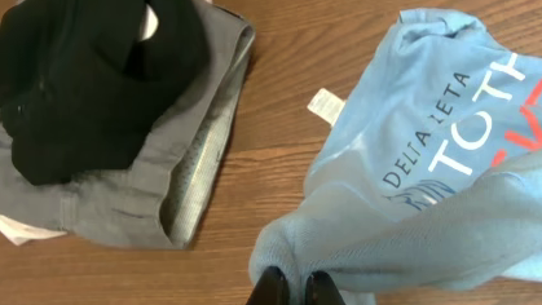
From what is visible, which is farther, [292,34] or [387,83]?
[292,34]

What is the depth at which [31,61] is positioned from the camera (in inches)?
15.12

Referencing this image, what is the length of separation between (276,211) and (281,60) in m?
0.160

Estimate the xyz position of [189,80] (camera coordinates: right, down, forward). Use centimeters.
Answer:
(-7.4, -6.6, 39.0)

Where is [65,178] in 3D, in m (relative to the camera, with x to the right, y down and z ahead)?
(-0.188, 0.024, 0.399)

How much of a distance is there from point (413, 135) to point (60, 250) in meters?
0.409

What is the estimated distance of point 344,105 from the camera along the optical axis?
1.351 feet

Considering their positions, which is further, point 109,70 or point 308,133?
point 308,133

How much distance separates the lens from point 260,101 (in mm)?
447

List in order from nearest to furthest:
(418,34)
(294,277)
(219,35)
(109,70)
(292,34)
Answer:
(294,277) < (109,70) < (418,34) < (219,35) < (292,34)

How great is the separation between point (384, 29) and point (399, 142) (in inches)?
5.05

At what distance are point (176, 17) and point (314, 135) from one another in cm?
17.0

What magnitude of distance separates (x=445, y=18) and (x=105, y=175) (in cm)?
34.0

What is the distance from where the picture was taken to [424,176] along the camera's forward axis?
0.341 metres

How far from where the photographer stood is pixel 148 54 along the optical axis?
1.240ft

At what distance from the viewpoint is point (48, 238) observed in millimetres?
505

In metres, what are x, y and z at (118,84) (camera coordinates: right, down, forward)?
(-0.118, -0.053, 0.335)

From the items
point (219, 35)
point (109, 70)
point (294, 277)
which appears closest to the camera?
point (294, 277)

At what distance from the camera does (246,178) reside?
0.436m

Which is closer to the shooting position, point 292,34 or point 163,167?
point 163,167

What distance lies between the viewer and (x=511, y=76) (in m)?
0.344

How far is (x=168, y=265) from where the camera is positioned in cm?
44.6

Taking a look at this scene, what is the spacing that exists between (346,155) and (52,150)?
10.08 inches
